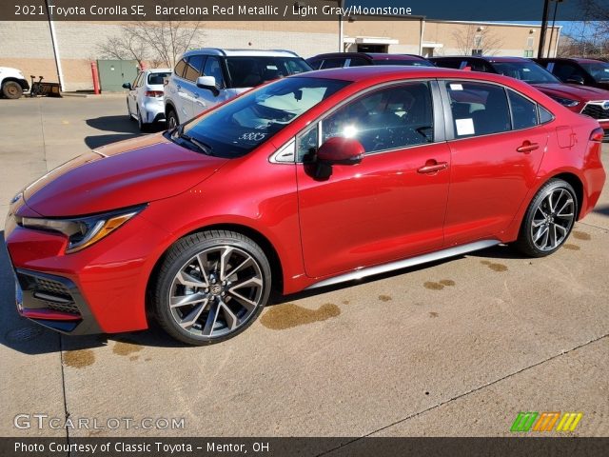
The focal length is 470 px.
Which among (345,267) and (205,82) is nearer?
(345,267)

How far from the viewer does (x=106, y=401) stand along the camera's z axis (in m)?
2.53

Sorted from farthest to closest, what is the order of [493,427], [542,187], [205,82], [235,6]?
1. [235,6]
2. [205,82]
3. [542,187]
4. [493,427]

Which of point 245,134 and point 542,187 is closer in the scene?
point 245,134

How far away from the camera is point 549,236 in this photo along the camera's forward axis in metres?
4.34

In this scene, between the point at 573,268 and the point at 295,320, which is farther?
the point at 573,268

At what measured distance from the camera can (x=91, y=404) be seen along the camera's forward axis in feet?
8.23

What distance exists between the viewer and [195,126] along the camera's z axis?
385cm

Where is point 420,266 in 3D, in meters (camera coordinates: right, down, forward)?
(1.03, 0.33, 4.17)

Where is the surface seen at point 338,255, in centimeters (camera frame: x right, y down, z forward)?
(24, 19, 327)

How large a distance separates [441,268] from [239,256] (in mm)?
1992

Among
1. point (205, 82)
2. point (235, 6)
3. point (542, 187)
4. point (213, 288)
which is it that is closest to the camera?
point (213, 288)

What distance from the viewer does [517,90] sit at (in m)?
3.96

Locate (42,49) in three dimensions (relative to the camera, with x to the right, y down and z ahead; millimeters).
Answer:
(-15547, -10638, 27906)

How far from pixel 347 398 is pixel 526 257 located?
2654mm

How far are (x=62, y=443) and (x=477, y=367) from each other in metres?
2.28

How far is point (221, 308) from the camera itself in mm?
3021

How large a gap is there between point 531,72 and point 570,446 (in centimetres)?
1021

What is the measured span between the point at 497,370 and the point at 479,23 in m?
51.4

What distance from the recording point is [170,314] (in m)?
2.82

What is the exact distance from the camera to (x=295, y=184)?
3.01 metres

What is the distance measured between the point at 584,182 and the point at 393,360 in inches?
108

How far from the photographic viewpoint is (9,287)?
3.68m
